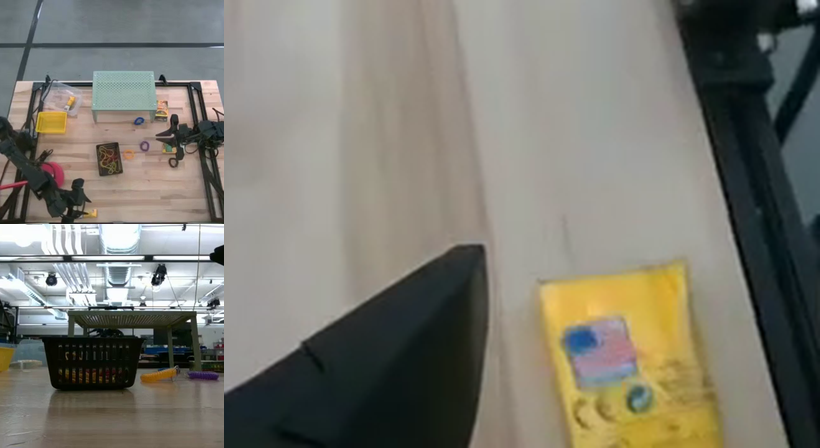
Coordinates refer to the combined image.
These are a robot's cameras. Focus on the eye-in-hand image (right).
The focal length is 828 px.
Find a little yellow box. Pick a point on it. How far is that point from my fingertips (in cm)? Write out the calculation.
Where the fingertips would meet: pixel (664, 273), depth: about 11.0 cm
Little yellow box: pixel (642, 420), depth: about 16.6 cm
Forward = object depth - fingertip depth = 16.6 - 11.0 = 5.6 cm
Right of the fingertips: about 0.1 cm
Down from the fingertips: about 4.0 cm
Total distance = sqrt(forward^2 + right^2 + down^2) = sqrt(5.6^2 + 0.1^2 + 4.0^2) = 6.9 cm
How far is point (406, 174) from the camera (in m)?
0.201
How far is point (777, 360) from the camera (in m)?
0.199
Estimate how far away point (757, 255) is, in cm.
21.2
